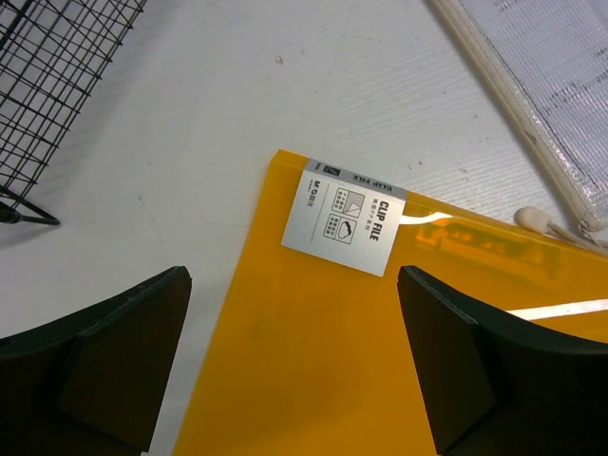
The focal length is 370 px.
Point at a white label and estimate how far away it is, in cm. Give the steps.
Position in the image: (345, 216)
Endpoints: (293, 201), (396, 233)
Apparent span = sqrt((396 - 293)**2 + (233 - 201)**2) = 108 px
True span ~ 6.9 cm
Depth = focal length * true span / apparent span = 370 * 6.9 / 108 = 23.6 cm
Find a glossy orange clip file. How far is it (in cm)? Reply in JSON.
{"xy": [309, 372], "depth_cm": 24.7}
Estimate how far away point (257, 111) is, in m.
0.267
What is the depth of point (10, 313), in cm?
26.3
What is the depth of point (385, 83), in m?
0.264
